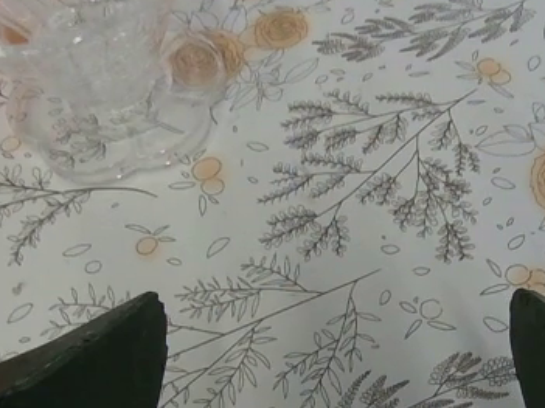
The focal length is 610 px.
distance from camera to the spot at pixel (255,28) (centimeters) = 31.2
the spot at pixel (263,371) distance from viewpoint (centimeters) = 21.9
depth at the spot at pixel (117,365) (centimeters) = 11.9
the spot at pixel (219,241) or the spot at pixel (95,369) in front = spot at pixel (95,369)
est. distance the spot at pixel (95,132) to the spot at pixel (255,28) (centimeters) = 9.4
